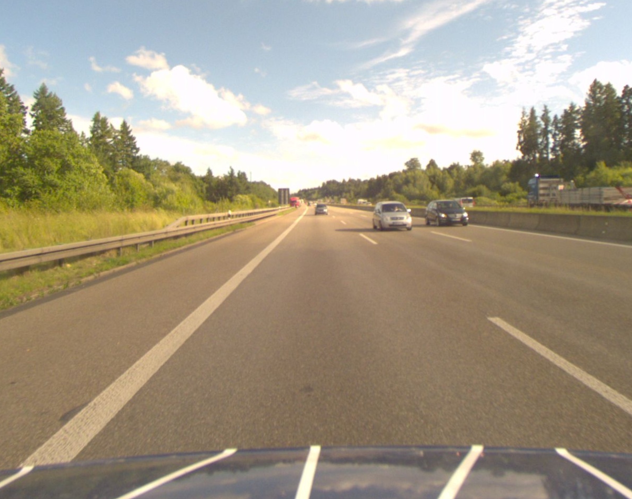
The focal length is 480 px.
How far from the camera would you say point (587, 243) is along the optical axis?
16.4 m

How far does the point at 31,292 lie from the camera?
908 cm

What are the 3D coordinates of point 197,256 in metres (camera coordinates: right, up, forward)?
(-3.91, -0.20, 15.82)

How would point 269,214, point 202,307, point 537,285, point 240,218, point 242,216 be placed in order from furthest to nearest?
point 269,214
point 242,216
point 240,218
point 537,285
point 202,307

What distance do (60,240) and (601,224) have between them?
66.0ft

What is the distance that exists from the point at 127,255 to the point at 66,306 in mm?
6074

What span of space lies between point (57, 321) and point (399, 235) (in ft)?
56.9

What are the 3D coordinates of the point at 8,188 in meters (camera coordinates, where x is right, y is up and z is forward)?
(-36.59, 7.39, 56.48)

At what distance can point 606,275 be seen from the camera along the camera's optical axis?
10043 millimetres

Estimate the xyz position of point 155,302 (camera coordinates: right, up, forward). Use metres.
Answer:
(-2.83, -0.90, 8.55)

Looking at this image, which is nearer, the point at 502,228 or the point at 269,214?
the point at 502,228

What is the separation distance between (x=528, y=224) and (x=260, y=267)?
16.7 m

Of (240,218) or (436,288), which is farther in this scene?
(240,218)

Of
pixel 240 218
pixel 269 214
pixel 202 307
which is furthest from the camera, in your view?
pixel 269 214

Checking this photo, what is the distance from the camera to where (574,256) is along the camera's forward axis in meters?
13.2

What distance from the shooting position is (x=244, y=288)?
972 cm

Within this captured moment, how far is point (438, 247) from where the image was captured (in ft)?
55.0

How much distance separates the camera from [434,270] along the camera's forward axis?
11422mm

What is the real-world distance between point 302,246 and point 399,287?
9.18m

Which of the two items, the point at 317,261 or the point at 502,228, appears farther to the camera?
the point at 502,228

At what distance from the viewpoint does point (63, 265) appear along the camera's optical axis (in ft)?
37.3

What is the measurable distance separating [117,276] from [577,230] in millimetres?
17245

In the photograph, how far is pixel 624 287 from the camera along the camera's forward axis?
28.4 ft
